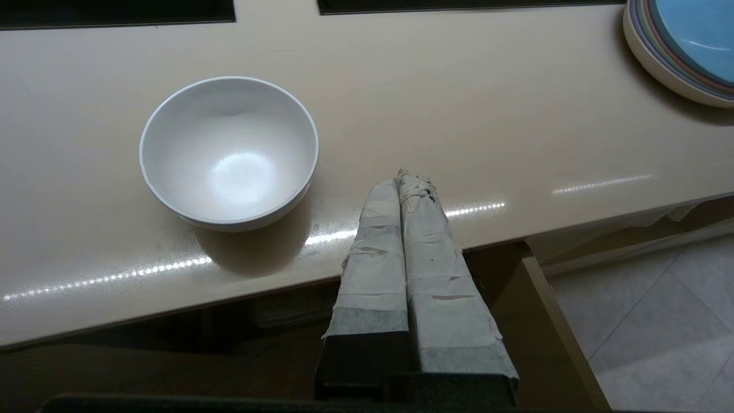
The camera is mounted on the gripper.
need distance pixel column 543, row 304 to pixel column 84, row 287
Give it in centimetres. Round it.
38 cm
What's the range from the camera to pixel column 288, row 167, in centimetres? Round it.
29 cm
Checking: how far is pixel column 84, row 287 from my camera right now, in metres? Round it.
0.26 m
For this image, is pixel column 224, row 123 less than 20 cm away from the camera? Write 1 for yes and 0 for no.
0
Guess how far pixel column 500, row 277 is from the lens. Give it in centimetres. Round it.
41 cm
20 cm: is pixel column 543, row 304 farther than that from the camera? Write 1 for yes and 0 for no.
1
